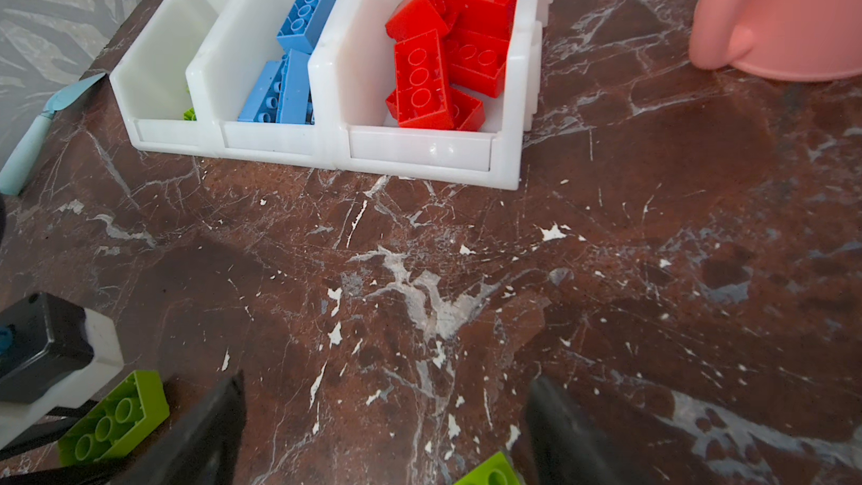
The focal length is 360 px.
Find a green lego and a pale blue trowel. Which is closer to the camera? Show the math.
Green lego: at (130, 413), depth ≈ 22.6 cm
Pale blue trowel: at (9, 181), depth ≈ 45.3 cm
Depths: 22.6 < 45.3
Closer to the camera: green lego
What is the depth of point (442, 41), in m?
0.245
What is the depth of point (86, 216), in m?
0.387
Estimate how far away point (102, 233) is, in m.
0.363
